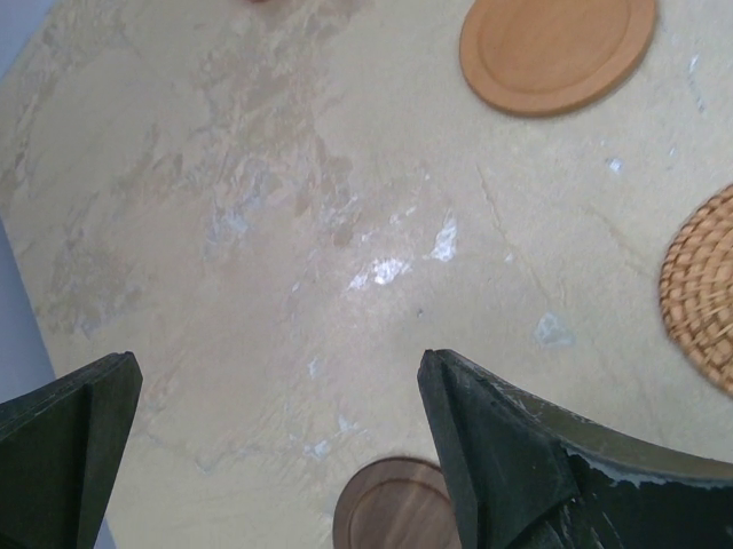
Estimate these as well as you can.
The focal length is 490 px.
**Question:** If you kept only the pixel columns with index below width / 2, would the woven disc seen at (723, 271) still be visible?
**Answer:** No

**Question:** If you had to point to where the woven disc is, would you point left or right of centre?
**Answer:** Right

